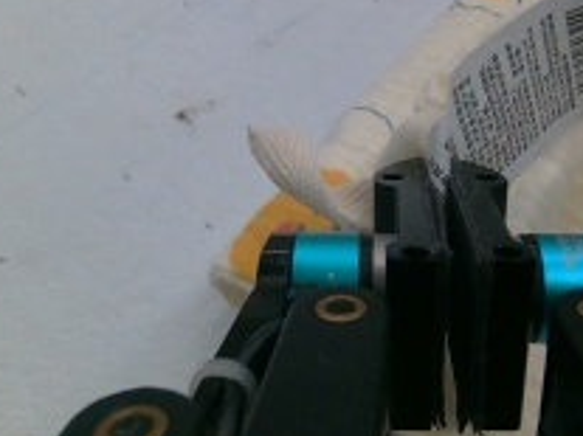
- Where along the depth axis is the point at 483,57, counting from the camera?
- The distance from the camera to the point at 483,57 is 5.0 inches.
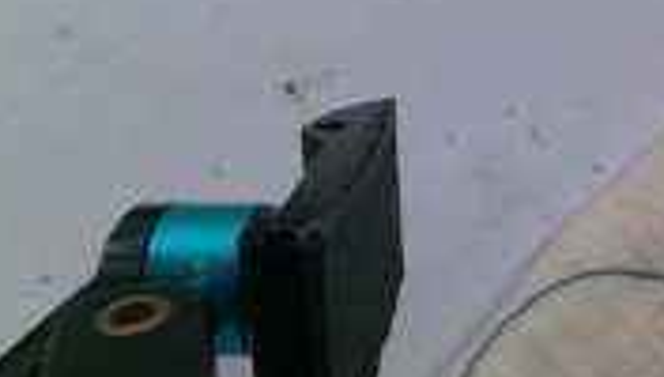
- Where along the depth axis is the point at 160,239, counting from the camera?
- The distance from the camera to the point at 160,239 is 3.4 inches.
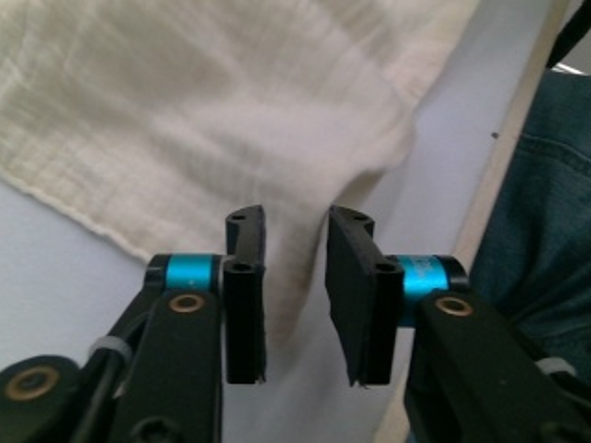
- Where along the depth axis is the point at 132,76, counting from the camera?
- The distance from the camera to the point at 132,76 is 5.8 inches.
